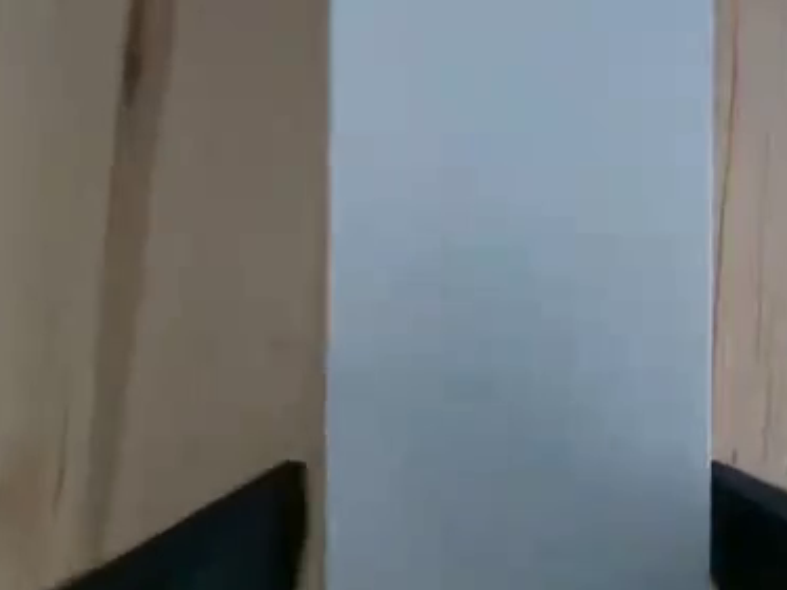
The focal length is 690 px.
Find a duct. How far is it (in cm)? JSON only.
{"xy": [517, 313], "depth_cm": 9.3}
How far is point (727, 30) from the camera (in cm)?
13.3
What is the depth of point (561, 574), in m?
0.093
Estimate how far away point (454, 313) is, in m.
0.093
